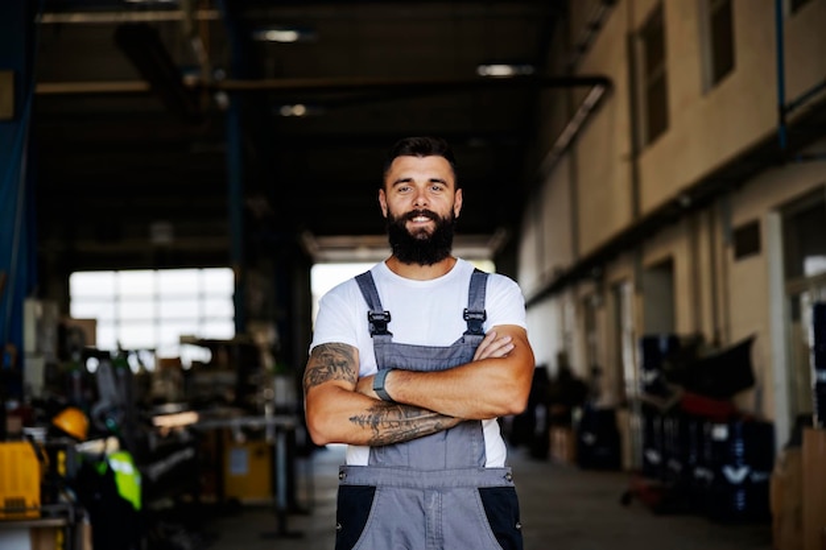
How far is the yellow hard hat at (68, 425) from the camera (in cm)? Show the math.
Edges: (53, 417), (86, 438)
Physical size: about 19.5 cm
Apparent size = sqrt((86 - 53)^2 + (438 - 417)^2) = 39 px
Focal length: about 1190 px
Depth = focal length * physical size / apparent size = 1190 * 19.5 / 39 = 595.0 cm
